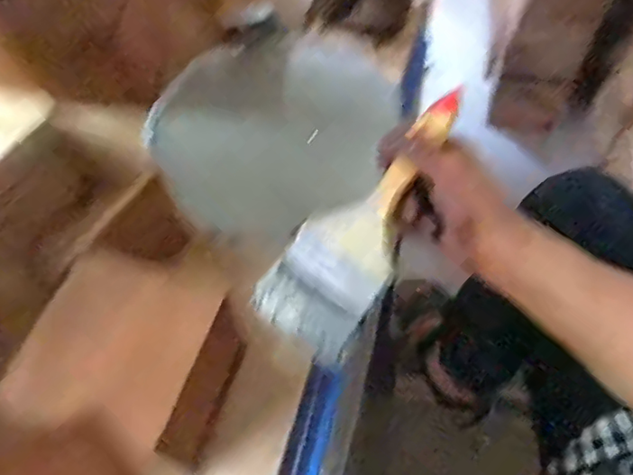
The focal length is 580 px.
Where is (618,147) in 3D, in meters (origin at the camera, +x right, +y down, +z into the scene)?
(0.466, -0.139, 0.852)

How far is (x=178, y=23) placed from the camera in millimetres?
804

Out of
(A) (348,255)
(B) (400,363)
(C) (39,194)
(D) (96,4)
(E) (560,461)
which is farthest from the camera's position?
(D) (96,4)

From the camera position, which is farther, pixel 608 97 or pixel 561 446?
pixel 608 97

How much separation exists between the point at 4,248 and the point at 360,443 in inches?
14.97

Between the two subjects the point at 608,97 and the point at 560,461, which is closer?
the point at 560,461

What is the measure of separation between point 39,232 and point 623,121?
793 mm

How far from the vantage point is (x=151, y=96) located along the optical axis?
83.8cm

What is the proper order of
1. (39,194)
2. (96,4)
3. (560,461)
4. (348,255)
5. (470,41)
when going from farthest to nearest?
(470,41) > (96,4) > (39,194) > (560,461) > (348,255)

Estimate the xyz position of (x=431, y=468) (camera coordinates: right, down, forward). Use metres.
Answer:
(0.098, 0.196, 0.489)

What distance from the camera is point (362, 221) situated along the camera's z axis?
386 millimetres

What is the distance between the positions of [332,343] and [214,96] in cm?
54.4

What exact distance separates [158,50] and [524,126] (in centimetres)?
60.4

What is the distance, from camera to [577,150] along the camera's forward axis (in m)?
0.914

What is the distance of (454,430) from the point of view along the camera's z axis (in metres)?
0.487

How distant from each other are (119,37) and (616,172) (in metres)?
0.758

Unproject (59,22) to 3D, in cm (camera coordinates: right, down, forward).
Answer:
(-33.1, -28.0, 77.6)

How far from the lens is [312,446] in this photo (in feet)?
1.672

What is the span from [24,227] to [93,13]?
13.61 inches

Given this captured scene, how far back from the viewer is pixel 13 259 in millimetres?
583

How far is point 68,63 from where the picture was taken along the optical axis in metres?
0.801

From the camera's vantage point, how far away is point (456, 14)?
1.420 m

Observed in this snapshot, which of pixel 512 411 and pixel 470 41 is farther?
pixel 470 41
